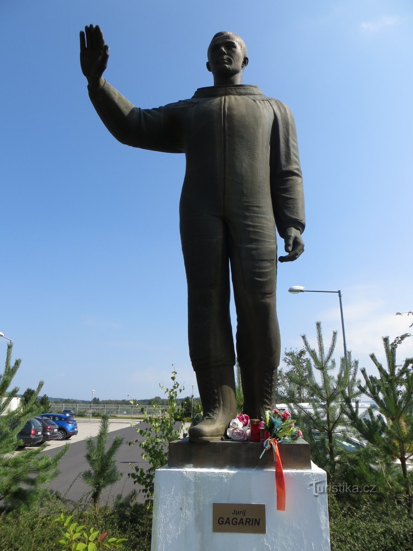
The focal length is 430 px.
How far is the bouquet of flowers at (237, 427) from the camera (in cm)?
260.5
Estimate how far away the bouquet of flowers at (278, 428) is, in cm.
253.3
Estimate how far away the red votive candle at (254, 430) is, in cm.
254.9
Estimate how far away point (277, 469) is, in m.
2.312
